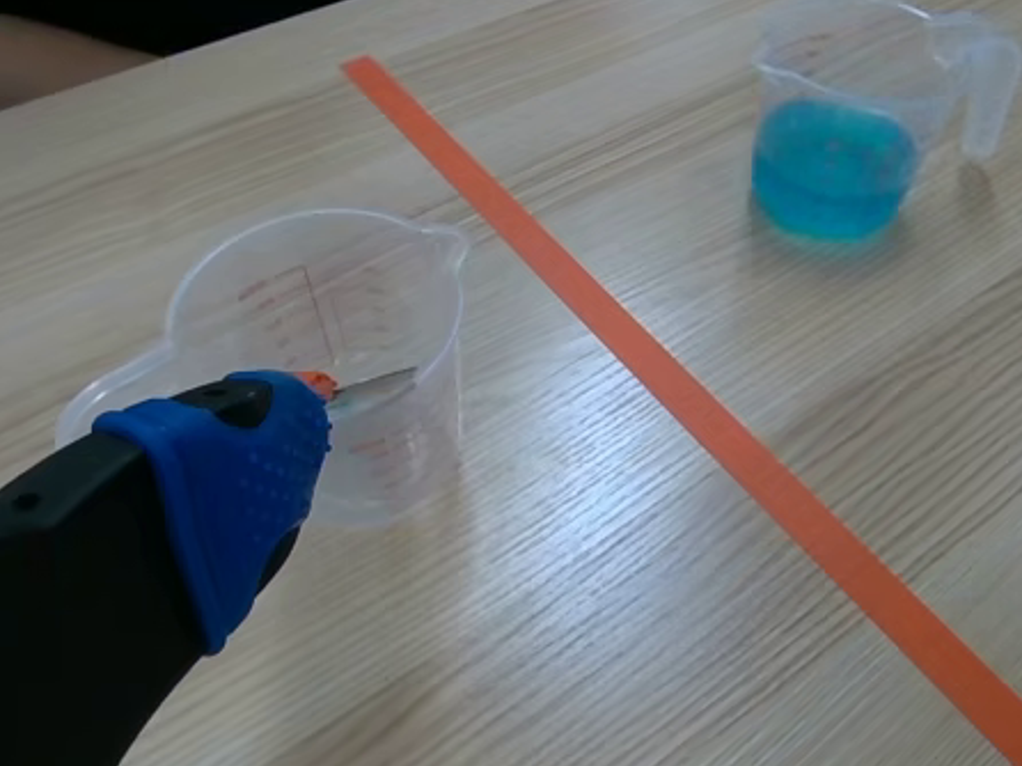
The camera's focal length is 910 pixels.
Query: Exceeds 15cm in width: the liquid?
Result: No.
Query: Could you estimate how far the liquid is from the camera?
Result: 39.9cm.
